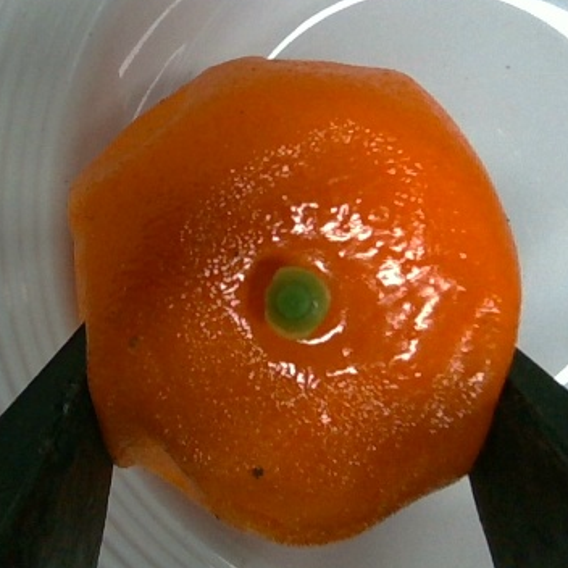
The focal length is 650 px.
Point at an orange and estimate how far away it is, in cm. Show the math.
Pixel: (297, 265)
Endpoints: (269, 61), (332, 540)
Apparent size = sqrt((332 - 269)^2 + (540 - 61)^2) = 483 px
Actual size: about 6.2 cm
Distance = focal length * actual size / apparent size = 650 * 6.2 / 483 = 8.3 cm
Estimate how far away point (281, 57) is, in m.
0.137
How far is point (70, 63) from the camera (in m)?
0.116
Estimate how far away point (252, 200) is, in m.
0.077
